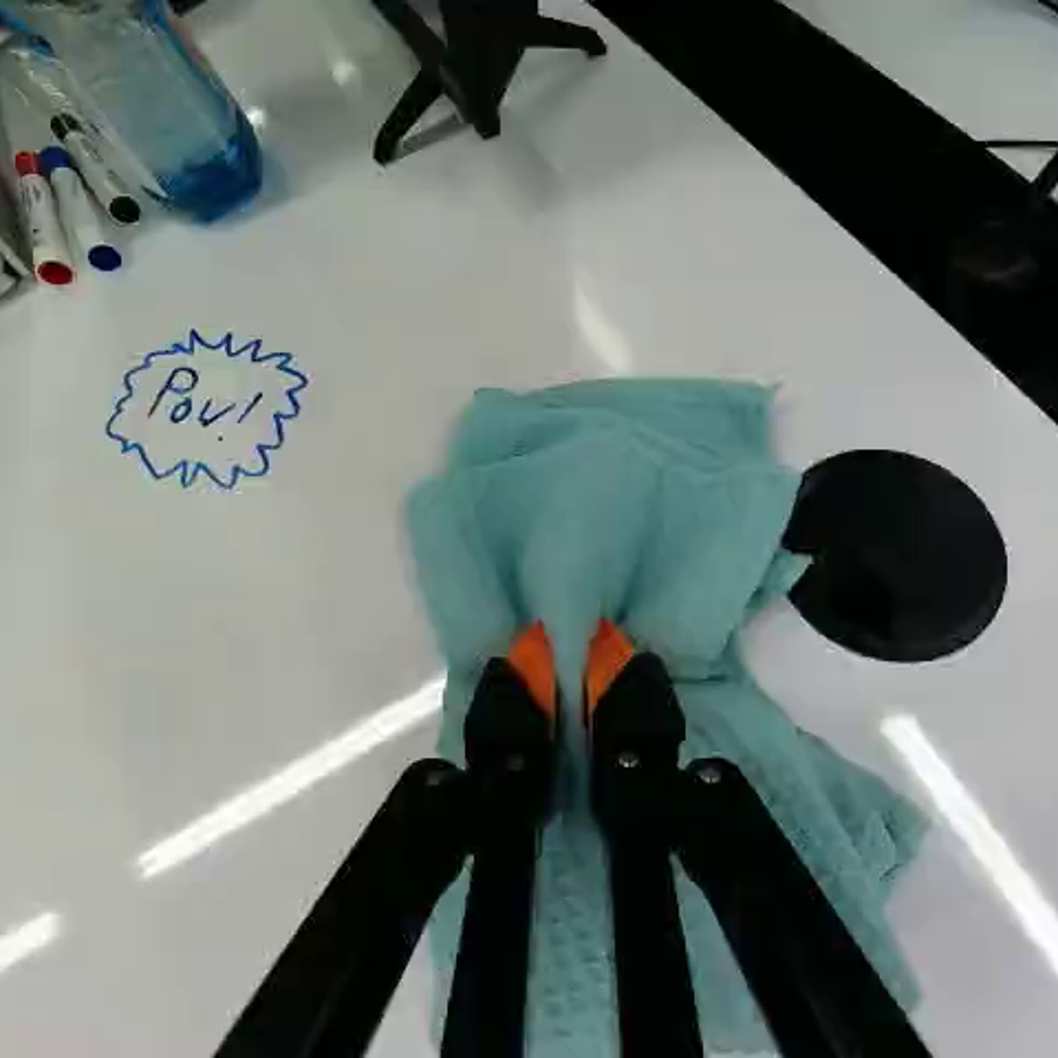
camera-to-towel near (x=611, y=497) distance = 0.205 meters
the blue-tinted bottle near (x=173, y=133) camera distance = 0.266 meters
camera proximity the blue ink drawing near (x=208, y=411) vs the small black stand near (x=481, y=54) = the small black stand
